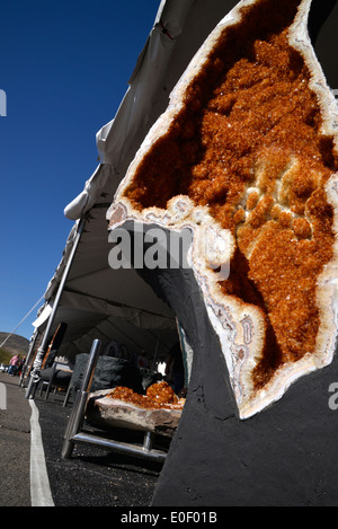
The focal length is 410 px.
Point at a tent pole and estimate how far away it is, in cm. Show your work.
Position in the image: (52, 318)
Endpoints: (27, 397), (83, 219)
Size in the image = sqrt((83 - 27)^2 + (397 - 219)^2) = 187 px
True size: about 224.3 cm
Distance from the camera = focal length * true size / size in the image = 410 * 224.3 / 187 = 491.8 cm
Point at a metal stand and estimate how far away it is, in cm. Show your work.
Position in the image: (94, 439)
Endpoints: (78, 390), (158, 461)
Size in the image = sqrt((158 - 78)^2 + (461 - 390)^2) = 107 px
True size: about 60.4 cm
Distance from the camera = focal length * true size / size in the image = 410 * 60.4 / 107 = 231.4 cm
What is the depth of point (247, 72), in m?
2.105
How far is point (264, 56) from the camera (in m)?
2.091
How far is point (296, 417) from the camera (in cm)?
148.4
